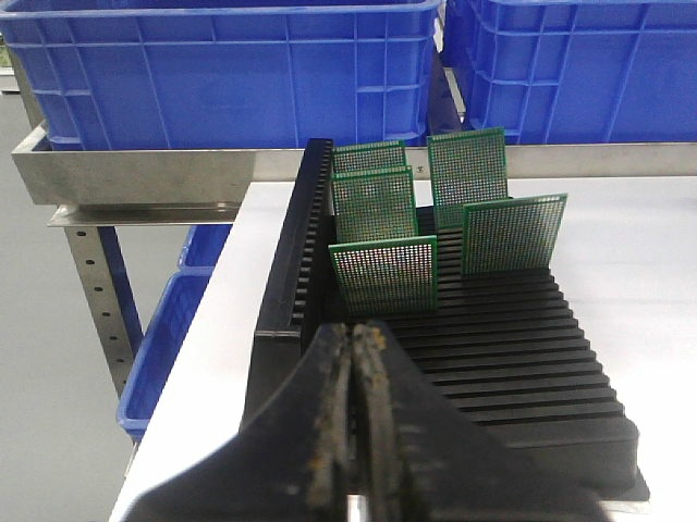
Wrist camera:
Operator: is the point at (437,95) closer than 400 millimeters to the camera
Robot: Nope.
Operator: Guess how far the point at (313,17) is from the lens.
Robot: 494 millimeters.
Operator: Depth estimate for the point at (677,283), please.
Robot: 413 millimeters.
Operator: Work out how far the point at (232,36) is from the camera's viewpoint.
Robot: 503 millimeters.
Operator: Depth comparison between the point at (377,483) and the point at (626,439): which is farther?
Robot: The point at (626,439).
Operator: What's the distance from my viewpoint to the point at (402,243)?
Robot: 294 millimeters.
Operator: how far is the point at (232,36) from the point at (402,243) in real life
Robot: 316 millimeters.
